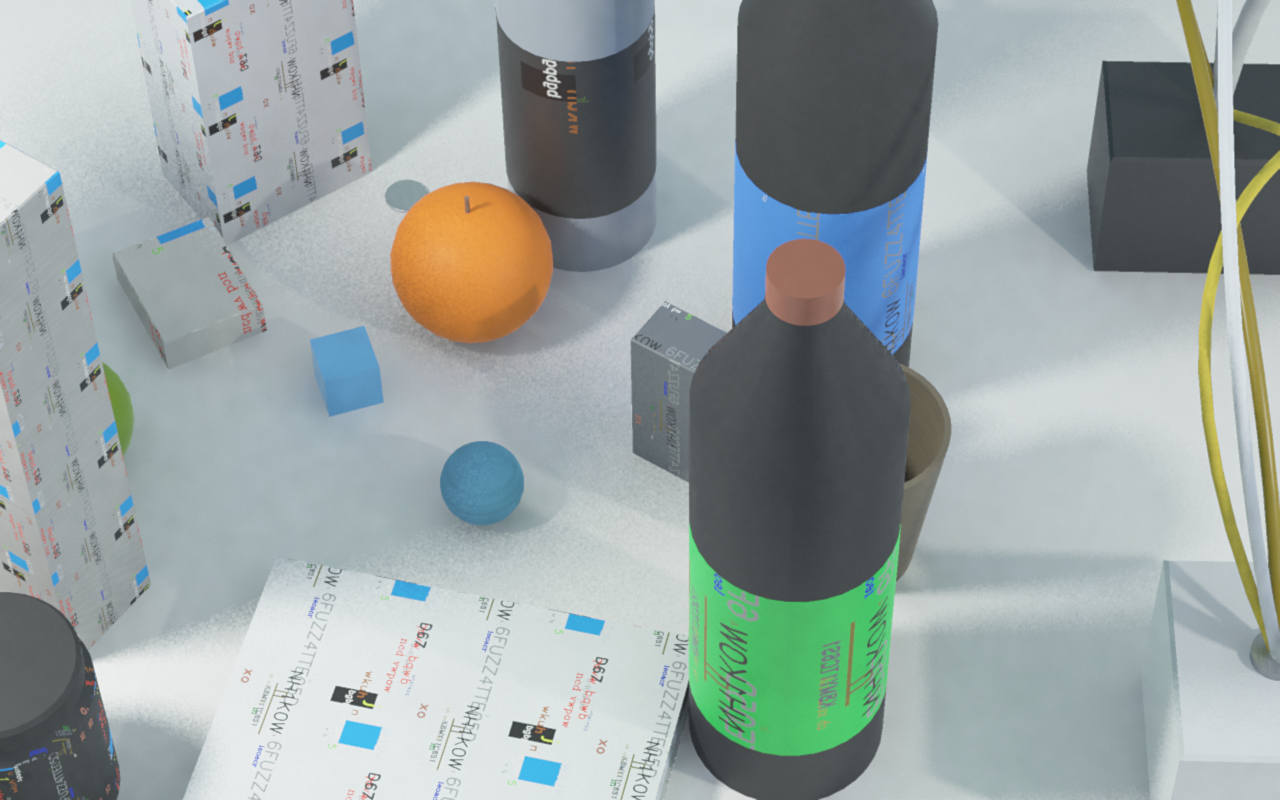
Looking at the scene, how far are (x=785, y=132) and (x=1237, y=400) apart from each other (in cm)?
24.0

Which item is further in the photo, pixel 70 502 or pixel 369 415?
pixel 369 415

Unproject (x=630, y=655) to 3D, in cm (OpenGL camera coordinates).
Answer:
(-0.4, -11.5, -145.1)

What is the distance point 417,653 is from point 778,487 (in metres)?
0.266

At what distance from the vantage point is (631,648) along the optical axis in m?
1.454

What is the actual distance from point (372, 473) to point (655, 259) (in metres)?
0.193

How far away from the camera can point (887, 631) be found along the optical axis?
1.374 metres

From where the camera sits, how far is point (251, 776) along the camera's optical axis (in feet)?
4.636

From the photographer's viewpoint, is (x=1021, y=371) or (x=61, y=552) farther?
(x=1021, y=371)

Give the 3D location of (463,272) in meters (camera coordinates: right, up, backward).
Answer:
(-0.085, 0.061, -1.546)

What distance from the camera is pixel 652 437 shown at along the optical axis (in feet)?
5.034

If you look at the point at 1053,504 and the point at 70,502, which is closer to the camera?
the point at 70,502

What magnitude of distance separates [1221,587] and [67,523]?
505 mm

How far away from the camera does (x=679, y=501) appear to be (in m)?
1.537

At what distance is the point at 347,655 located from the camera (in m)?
1.453

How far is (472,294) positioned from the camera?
5.081 ft

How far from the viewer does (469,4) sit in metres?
1.751

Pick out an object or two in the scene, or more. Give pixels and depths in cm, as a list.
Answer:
- bottle (794, 536): 127.5 cm
- box (189, 292): 159.5 cm
